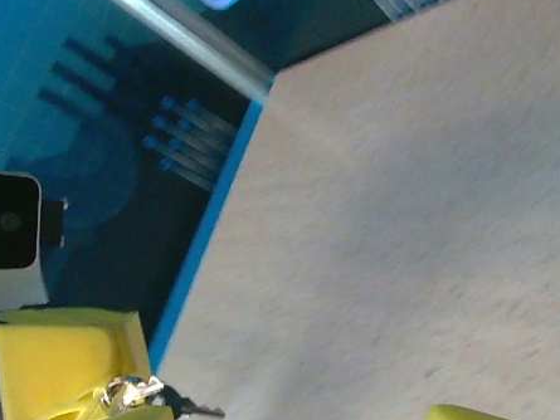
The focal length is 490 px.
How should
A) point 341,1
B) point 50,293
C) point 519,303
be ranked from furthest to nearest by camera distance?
point 50,293
point 341,1
point 519,303

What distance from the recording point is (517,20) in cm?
48.1

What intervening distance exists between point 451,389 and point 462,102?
279 millimetres

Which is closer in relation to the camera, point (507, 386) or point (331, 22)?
point (507, 386)

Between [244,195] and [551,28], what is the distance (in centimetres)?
45.2

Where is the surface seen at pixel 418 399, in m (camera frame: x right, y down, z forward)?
(0.109, 0.149, 0.375)

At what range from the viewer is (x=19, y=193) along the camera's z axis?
21.2 cm

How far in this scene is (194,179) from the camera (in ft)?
2.842

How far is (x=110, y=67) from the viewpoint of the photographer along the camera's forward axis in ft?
2.589

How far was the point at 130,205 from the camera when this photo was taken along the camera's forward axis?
0.800m

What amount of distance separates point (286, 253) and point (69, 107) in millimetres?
410

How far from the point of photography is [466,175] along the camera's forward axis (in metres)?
0.442

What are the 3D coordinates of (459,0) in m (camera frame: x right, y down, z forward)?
(0.203, -0.235, 0.565)

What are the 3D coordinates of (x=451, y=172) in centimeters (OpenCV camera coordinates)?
(16.0, -3.4, 45.9)

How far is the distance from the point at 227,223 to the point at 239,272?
0.371 feet

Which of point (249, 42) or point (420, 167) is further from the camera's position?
point (249, 42)

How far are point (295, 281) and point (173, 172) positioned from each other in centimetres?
37.0

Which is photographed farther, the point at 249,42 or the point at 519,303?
the point at 249,42

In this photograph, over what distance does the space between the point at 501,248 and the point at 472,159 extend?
0.328 ft

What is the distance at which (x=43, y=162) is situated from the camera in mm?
729

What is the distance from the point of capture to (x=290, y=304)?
1.813 ft

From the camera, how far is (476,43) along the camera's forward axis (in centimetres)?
51.2

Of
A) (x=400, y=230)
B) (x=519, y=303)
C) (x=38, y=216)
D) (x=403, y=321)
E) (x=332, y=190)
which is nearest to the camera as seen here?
(x=38, y=216)
